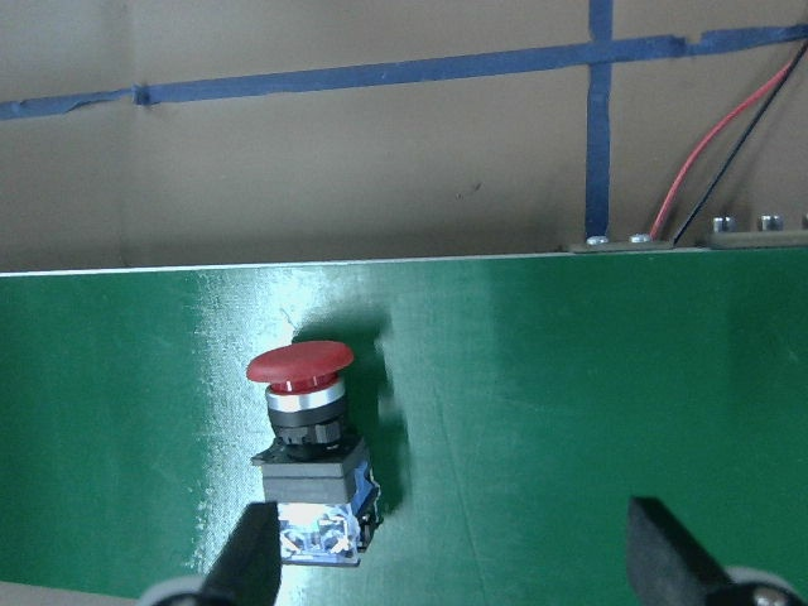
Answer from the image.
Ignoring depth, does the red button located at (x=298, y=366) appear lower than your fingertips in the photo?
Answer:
No.
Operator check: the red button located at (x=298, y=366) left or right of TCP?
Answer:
For the red button located at (x=298, y=366), it's left.
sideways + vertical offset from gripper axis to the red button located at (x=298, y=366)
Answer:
Move 2.0 inches left and 1.1 inches up.
